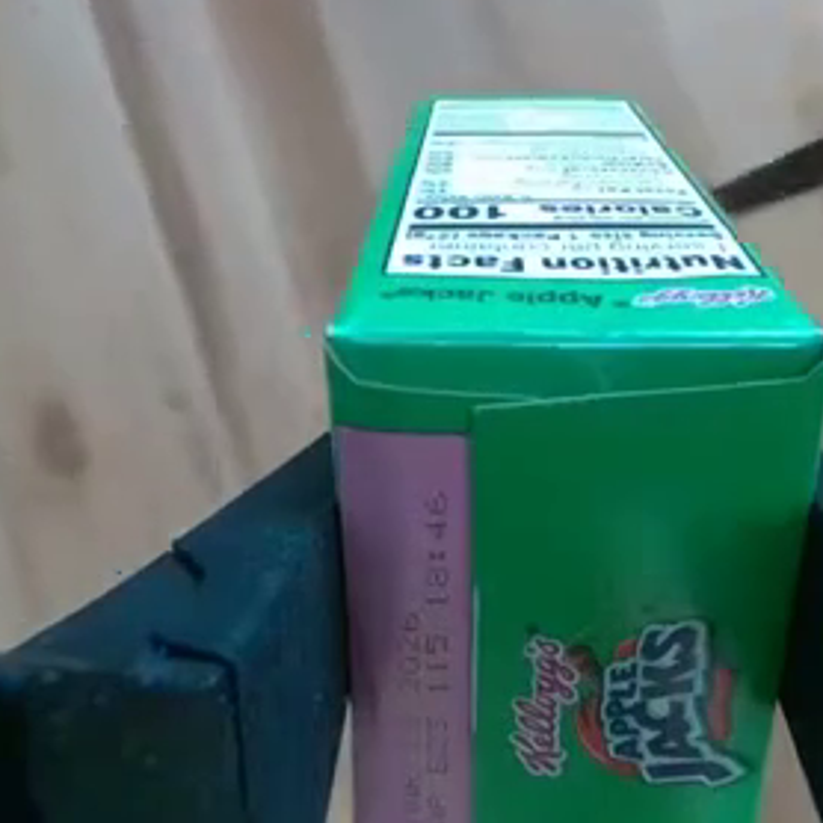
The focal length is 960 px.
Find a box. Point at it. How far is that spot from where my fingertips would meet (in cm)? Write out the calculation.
Where the fingertips would meet: at (561, 468), depth: about 10.9 cm
Box: at (581, 356), depth: about 7.7 cm
Ahead = object depth - fingertip depth = 7.7 - 10.9 = -3.2 cm
Right of the fingertips: about -0.2 cm
Down from the fingertips: about -1.4 cm
Straight-line distance = sqrt(ahead^2 + right^2 + down^2) = sqrt((-3.2)^2 + (-0.2)^2 + (-1.4)^2) = 3.5 cm
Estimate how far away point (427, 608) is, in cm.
8.5
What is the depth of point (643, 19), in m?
0.382
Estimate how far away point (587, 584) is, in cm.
8.4
